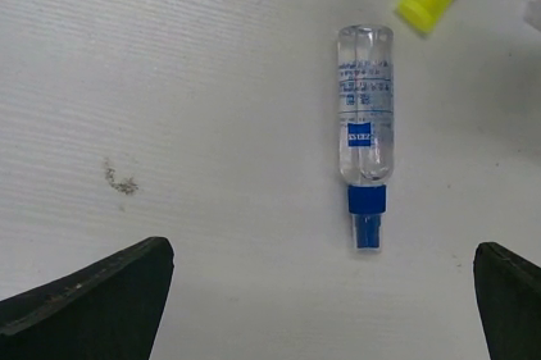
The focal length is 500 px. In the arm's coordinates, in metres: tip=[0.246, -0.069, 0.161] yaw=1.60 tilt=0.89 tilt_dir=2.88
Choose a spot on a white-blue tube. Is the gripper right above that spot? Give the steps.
White-blue tube: at (364, 127)
Where the gripper would land: (243, 211)
Gap right in the image ≈ 0.062 m
Gap up in the image ≈ 0.047 m
Image right, in the arm's axes = (cos(yaw), sin(yaw)) = (cos(1.60), sin(1.60)) = (-0.029, 1.000)
Image up, in the arm's axes = (-sin(yaw), cos(yaw)) = (-1.000, -0.029)
Move = gap right × image right + gap up × image up = 0.062 × (-0.029, 1.000) + 0.047 × (-1.000, -0.029) = (-0.049, 0.061) m
New position = tip + move = (0.246, -0.069) + (-0.049, 0.061) = (0.197, -0.008) m
Distance to move = √((-0.049)² + 0.061²) = 0.078 m
Lined up (within 0.02 m)? 0.078 ≥ 0.02, so no
